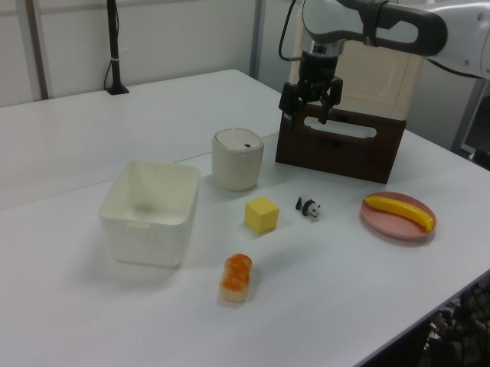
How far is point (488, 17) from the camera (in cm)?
62.3
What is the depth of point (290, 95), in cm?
95.7
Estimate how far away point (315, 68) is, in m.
0.935
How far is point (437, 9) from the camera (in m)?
0.656
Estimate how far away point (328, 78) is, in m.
0.950
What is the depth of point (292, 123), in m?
1.005
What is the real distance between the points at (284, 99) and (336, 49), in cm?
14.6
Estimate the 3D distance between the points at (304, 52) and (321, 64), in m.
0.057
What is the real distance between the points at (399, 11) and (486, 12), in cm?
11.4
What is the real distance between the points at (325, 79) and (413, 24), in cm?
29.5
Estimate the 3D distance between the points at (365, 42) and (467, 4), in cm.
14.7
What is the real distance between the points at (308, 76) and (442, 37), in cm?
33.1
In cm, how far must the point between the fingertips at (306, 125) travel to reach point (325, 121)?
4.5
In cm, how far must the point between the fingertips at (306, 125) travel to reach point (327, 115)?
5.1
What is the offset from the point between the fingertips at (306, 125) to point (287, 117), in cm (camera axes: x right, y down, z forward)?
-4.6, -1.1, -4.0
